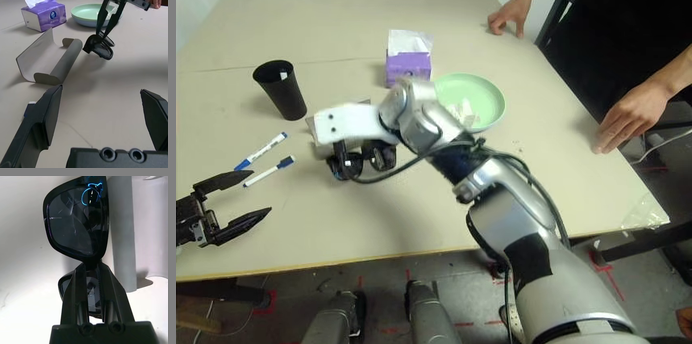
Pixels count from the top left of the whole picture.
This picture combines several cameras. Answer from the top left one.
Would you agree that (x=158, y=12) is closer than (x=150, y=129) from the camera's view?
No

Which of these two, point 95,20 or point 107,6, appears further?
point 95,20

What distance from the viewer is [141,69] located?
310mm

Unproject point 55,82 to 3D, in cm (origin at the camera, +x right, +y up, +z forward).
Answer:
(-5.6, 0.2, 27.6)

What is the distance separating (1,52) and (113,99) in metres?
0.34

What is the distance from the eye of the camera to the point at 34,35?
0.46m

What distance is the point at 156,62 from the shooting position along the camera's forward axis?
0.33m

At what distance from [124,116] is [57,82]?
0.458ft

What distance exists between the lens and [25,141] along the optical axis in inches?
2.70

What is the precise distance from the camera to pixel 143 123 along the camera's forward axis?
21.8cm

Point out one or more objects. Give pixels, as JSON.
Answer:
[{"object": "open grey oblong glasses case", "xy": [53, 63]}]

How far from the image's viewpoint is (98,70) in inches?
12.44

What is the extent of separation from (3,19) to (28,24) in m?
0.18

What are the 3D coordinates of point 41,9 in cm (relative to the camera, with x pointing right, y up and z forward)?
(-13.4, 23.6, 44.1)

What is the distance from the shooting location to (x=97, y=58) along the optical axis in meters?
0.35

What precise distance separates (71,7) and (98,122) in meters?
0.61

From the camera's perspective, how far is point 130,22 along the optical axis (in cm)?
51.0

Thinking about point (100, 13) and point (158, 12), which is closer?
point (100, 13)
